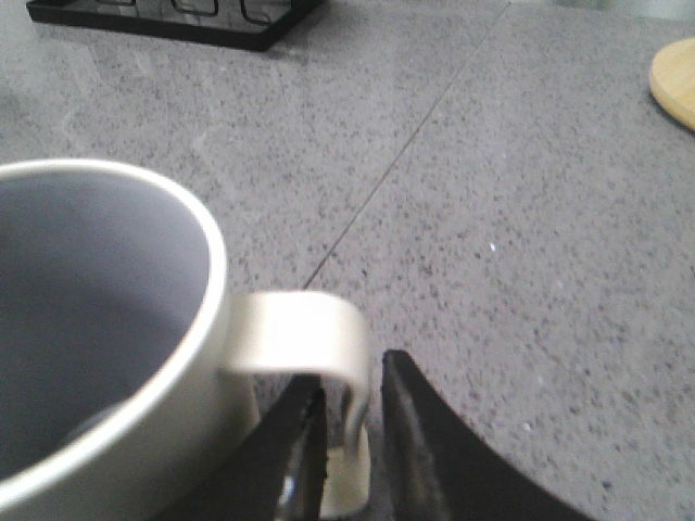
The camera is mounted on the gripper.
Pixel (555, 307) lies at roughly two hundred eight millimetres from the camera.
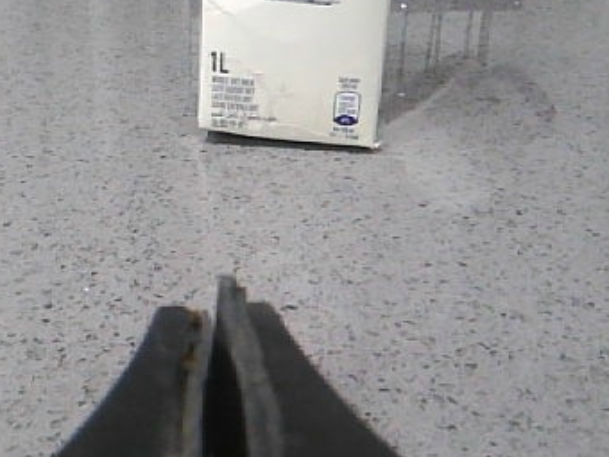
Pixel (217, 97) lies at roughly three hundred fifty-six millimetres from the camera.
